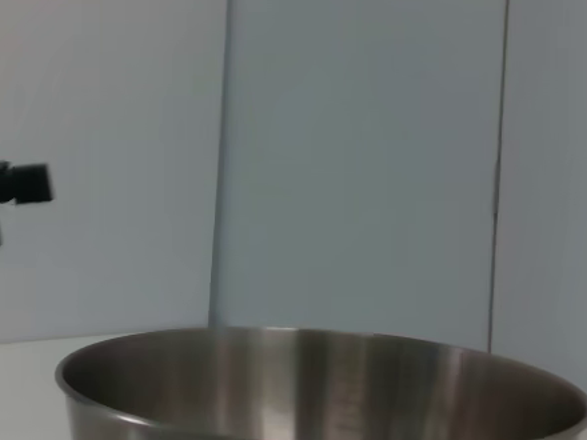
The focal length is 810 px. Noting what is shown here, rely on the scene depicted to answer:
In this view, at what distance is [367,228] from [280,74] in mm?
213

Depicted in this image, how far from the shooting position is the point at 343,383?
0.45m

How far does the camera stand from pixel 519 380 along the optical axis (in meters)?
0.39

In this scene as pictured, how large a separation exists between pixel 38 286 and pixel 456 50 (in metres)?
0.49

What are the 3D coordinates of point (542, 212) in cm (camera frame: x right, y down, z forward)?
(20.9, -0.6, 69.4)

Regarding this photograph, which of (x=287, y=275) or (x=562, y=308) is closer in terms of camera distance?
(x=562, y=308)

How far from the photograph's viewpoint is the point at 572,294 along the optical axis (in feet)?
2.22

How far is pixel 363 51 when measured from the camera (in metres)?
0.83

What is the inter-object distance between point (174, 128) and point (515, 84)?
1.313 ft

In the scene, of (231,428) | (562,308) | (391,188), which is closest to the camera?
(231,428)

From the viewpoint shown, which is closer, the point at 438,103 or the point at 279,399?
the point at 279,399

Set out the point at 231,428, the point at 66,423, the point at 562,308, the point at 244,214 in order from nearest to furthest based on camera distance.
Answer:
1. the point at 231,428
2. the point at 66,423
3. the point at 562,308
4. the point at 244,214

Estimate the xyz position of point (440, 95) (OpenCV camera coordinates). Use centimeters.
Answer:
(13.8, -11.7, 76.6)

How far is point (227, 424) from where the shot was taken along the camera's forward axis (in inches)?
16.97

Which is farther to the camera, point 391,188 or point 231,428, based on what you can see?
point 391,188

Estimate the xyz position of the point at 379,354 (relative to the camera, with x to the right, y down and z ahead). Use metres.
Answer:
(0.047, 0.073, 0.447)

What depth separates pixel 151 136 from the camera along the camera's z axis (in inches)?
36.03

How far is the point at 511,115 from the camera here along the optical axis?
71.3cm

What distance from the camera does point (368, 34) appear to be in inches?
32.51

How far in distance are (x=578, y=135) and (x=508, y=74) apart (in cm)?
8.6

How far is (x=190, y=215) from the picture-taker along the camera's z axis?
963mm

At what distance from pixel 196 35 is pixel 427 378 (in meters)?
0.62

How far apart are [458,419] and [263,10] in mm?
634
